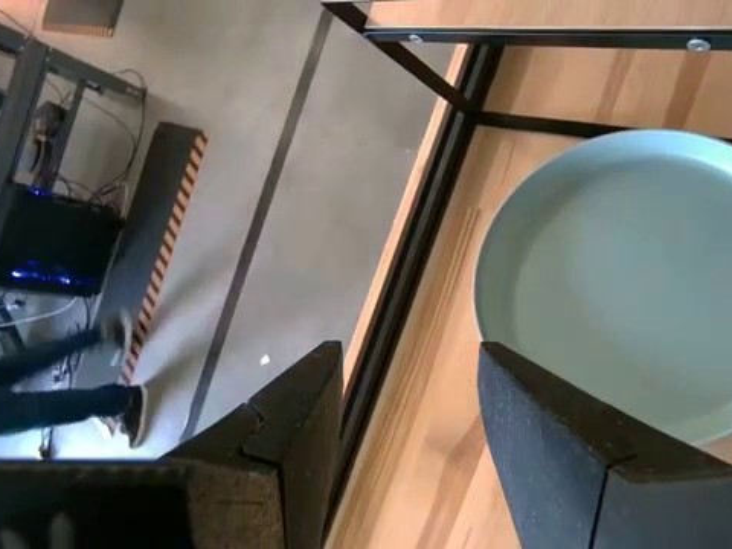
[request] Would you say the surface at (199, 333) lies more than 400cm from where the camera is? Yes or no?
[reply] No.
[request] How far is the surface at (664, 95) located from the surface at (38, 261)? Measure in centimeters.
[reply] It's about 275.5cm.
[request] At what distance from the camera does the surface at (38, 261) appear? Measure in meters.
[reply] The camera is 2.409m from the surface at (38, 261).
